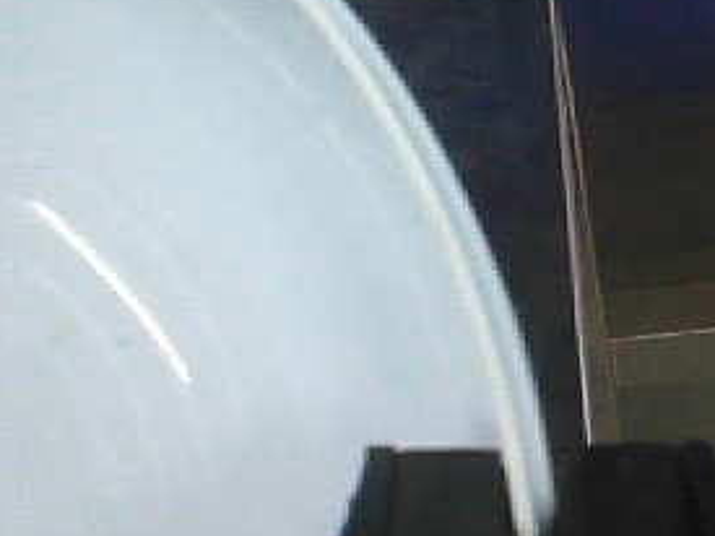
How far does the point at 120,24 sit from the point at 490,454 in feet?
0.244

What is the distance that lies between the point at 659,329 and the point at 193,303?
0.685 m

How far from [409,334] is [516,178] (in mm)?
232

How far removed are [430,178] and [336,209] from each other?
0.096ft

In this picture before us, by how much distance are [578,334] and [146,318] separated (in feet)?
0.583

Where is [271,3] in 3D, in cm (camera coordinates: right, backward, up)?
(-0.9, -14.4, 2.9)

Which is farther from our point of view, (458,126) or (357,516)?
(458,126)

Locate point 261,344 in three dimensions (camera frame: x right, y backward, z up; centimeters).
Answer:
(-1.1, -15.8, -0.9)

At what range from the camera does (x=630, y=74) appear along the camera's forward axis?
3.306 ft

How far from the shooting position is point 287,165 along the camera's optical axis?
152mm

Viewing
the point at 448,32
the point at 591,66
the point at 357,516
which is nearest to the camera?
the point at 357,516

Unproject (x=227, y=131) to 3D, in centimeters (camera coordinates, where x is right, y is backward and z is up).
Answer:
(-1.5, -15.5, 1.6)

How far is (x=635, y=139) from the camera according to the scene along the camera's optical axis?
37.67 inches

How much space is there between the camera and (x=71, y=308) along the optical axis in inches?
6.65

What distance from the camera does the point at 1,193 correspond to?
171 millimetres

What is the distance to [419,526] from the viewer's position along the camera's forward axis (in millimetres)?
104

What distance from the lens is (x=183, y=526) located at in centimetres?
16.2

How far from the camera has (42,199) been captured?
0.169 meters

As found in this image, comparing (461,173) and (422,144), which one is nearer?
(422,144)

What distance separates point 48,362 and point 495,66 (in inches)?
10.10

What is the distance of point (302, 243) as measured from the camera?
15.3cm

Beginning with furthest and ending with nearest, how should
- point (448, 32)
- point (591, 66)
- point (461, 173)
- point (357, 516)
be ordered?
point (591, 66) > point (448, 32) > point (461, 173) > point (357, 516)
